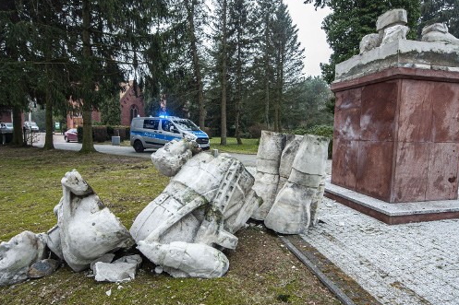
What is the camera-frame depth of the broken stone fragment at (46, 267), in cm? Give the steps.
Edge pixels: (28, 272), (60, 263)
Actual size across the line of sight ≈ 32.3 cm
Size in pixels = √((60 − 28)² + (272 − 263)²) = 33 px
Focal length ≈ 290 px
Distance from the camera = focal length × actual size ÷ size in pixels = 290 × 32.3 ÷ 33 = 283.8 cm
